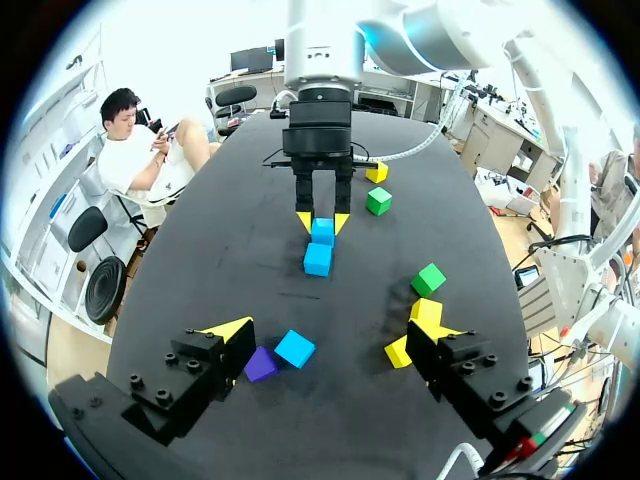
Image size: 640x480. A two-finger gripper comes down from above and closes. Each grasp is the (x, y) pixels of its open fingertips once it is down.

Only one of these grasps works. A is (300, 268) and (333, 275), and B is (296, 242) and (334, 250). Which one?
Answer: A

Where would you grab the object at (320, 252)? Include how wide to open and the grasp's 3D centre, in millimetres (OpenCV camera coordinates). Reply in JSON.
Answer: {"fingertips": [[299, 260], [338, 266]], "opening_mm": 52, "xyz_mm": [-15, 25, 278]}

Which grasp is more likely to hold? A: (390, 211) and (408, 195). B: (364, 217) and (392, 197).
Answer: B

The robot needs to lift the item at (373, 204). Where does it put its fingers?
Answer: [[359, 203], [394, 206]]

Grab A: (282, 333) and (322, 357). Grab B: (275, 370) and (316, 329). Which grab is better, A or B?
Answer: A

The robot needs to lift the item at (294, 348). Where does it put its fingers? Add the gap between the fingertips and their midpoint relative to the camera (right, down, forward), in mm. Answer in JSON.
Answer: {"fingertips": [[278, 337], [317, 364]], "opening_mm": 54, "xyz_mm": [-36, 118, 211]}

